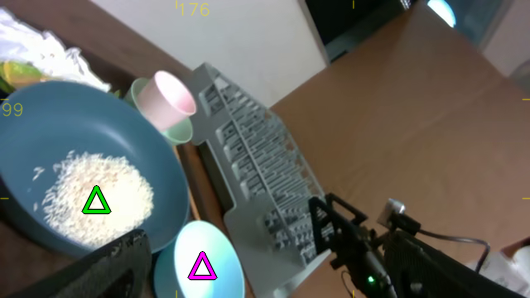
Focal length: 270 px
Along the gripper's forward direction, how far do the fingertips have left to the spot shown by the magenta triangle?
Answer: approx. 188 mm
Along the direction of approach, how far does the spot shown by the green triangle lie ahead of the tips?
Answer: approx. 163 mm
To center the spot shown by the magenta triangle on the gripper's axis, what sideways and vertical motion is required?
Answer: left 87 mm and down 230 mm
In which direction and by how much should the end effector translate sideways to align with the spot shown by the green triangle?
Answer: left 183 mm
